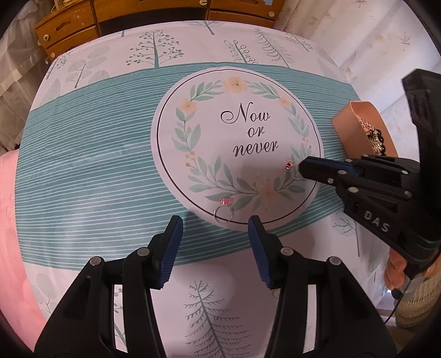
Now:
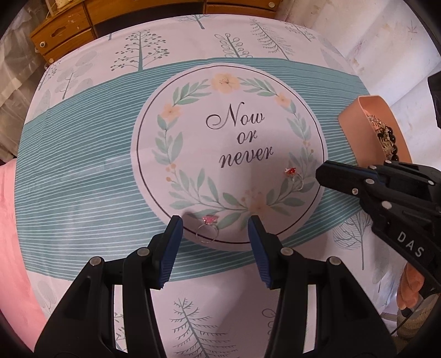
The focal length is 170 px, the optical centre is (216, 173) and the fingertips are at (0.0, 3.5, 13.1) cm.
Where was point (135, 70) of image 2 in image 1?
[152, 66]
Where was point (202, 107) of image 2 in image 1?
[217, 104]
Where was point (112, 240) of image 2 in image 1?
[127, 224]
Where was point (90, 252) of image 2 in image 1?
[101, 238]
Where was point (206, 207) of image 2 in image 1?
[223, 190]
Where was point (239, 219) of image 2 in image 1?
[251, 202]
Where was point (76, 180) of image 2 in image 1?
[90, 165]
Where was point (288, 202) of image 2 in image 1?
[292, 189]
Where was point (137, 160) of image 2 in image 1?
[157, 146]
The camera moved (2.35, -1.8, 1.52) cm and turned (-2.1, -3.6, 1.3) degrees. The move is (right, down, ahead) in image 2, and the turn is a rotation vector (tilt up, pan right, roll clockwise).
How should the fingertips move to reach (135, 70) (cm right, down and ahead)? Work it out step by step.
Match in image 1: (152, 66)
Lens distortion: too large to triangulate
Depth ~ 16.5 cm
Right of the camera ~ -10.0 cm
Down from the camera ~ -12.8 cm
Offset = (right, down, depth) - fingertips = (-10.0, -12.8, 16.5) - (0.0, 3.5, 13.1) = (-10.0, -16.3, 3.4) cm
Between the fingers? no
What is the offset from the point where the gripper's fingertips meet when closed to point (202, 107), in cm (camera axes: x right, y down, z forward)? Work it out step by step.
Match in image 1: (217, 104)
Lens distortion: small
Without the rotation = (217, 104) rotated by (2.1, 3.6, -1.3) degrees = (226, 96)
Disparity in x = 226 - 202 = 24 px
Pixels from centre = 226 - 216 = 10 px
Depth = (focal length * move right - pixels from centre * move ahead) / disparity = (170 * 2.35 - 10 * 1.52) / 24 = (399.5 - 15.2) / 24 = 384.3 / 24 = 16.0 cm
Right of the camera ~ -1.3 cm
Down from the camera ~ -6.6 cm
Offset = (right, down, depth) - fingertips = (-1.3, -6.6, 16.0) - (0.0, 3.5, 13.1) = (-1.3, -10.1, 2.9) cm
Between the fingers? no
